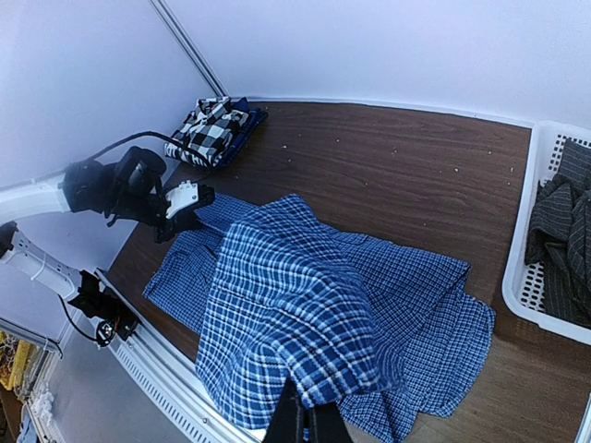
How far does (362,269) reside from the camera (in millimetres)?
493

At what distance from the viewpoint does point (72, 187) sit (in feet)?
1.298

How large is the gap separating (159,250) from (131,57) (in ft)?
1.872

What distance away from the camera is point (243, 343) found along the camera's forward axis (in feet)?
0.402

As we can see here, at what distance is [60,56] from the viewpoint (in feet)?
1.858

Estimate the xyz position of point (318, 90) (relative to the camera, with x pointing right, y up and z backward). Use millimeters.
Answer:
(50, 357, -819)

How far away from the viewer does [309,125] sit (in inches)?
30.52

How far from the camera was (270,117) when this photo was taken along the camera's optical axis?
2.826 ft

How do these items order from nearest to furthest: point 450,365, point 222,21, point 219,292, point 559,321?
point 219,292 → point 559,321 → point 450,365 → point 222,21

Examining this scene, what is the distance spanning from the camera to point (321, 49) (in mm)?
687

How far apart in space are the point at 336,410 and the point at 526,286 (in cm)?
45.9

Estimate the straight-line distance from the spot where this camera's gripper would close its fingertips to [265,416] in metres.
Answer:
0.022

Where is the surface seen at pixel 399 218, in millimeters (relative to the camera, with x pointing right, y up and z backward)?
(177, 3, -540)

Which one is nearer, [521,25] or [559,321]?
[559,321]

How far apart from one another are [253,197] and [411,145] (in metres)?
0.367

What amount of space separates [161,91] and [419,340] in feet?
3.127

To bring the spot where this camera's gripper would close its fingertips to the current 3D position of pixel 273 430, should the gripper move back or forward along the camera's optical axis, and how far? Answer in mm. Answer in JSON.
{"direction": "back", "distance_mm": 32}

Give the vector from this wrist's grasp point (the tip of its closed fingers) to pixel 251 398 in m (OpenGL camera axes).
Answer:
(-0.019, -0.010, -0.008)

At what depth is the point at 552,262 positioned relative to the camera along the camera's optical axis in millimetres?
368

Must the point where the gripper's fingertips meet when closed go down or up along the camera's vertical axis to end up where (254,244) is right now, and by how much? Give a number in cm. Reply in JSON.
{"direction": "up", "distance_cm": 4.3}

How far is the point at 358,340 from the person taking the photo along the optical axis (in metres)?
0.091

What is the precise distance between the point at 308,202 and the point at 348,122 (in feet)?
0.792

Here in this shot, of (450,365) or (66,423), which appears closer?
(450,365)

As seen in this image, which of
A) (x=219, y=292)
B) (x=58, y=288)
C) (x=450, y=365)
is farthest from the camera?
(x=58, y=288)

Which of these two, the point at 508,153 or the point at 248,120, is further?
the point at 248,120

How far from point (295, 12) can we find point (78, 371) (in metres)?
1.065

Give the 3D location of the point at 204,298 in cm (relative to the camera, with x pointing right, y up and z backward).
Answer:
(-19.2, -15.8, -59.6)
